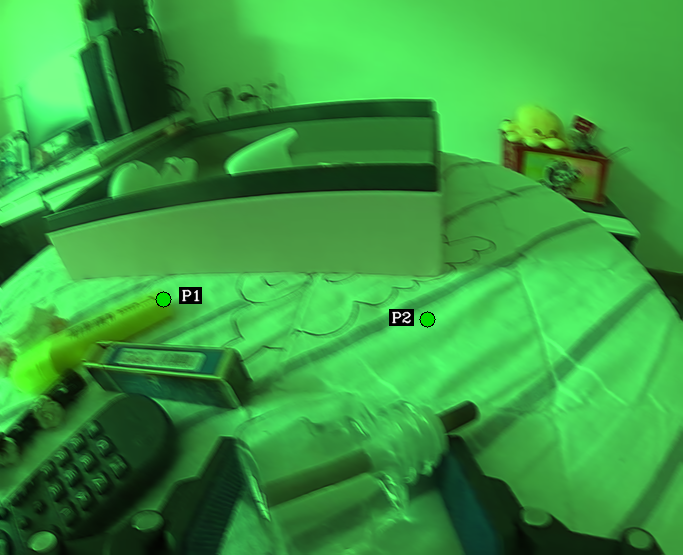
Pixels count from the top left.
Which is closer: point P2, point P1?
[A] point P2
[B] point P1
[A] point P2
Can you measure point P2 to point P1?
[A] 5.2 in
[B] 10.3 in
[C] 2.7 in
[A] 5.2 in
